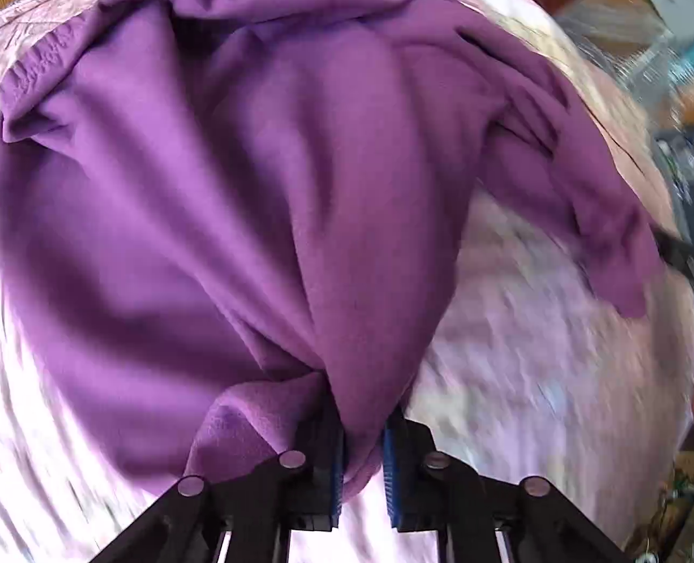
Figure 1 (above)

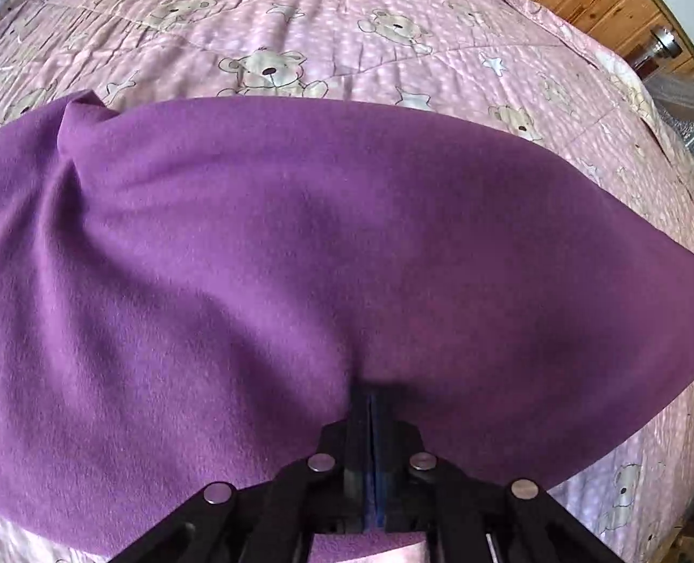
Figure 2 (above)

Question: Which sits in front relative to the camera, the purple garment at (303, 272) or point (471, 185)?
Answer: the purple garment at (303, 272)

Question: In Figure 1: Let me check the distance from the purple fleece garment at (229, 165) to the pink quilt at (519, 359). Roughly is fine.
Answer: 7 in

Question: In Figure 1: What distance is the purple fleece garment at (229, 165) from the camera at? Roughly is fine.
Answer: 5 in

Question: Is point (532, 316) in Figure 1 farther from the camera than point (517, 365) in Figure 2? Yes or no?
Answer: yes

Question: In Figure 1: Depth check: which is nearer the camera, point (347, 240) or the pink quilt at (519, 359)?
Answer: point (347, 240)

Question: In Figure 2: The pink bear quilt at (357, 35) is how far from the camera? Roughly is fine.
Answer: 7 in

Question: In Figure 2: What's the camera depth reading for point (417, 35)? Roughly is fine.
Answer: 8 in

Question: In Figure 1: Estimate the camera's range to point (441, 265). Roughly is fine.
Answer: 5 in

